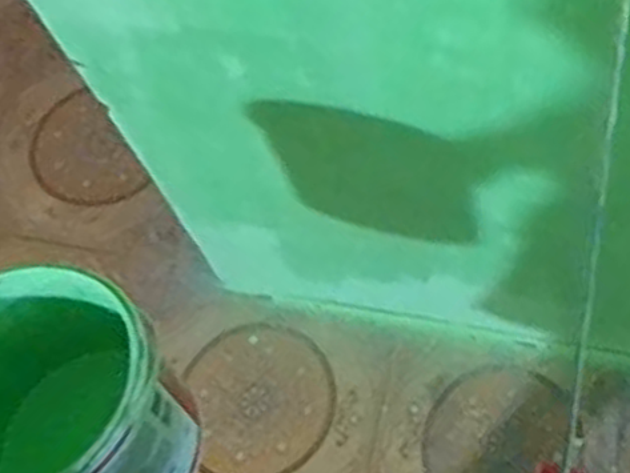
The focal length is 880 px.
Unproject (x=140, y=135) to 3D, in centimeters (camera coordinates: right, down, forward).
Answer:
(-19.8, -12.0, 107.3)

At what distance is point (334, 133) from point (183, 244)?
69.4cm

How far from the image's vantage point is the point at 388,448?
4.652 feet

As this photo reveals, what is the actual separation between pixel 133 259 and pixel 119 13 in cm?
81.3

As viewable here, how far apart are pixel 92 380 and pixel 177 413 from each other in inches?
5.90

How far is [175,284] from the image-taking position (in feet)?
5.152

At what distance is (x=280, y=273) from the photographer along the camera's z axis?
1510 millimetres

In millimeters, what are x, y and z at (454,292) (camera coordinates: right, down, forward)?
(205, 82, 1277)

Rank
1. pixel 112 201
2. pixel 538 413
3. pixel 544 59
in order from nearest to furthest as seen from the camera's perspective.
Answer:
pixel 544 59 < pixel 538 413 < pixel 112 201

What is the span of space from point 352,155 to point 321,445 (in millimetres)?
625

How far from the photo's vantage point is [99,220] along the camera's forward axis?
1.663 metres

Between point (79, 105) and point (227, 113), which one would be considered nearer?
point (227, 113)

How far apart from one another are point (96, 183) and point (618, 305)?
3.159ft

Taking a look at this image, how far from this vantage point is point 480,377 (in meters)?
1.427

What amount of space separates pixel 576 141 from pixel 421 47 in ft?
0.600

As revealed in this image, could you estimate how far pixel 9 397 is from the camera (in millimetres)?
864

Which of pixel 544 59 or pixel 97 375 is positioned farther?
pixel 97 375

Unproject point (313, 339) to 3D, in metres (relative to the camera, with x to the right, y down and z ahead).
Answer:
(0.003, 0.169, 1.504)

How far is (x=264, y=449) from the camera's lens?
4.780ft

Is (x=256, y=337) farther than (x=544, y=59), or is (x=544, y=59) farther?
(x=256, y=337)

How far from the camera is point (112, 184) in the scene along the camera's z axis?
167.8 cm

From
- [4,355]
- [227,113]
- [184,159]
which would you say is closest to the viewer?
[4,355]

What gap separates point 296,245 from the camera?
1284mm
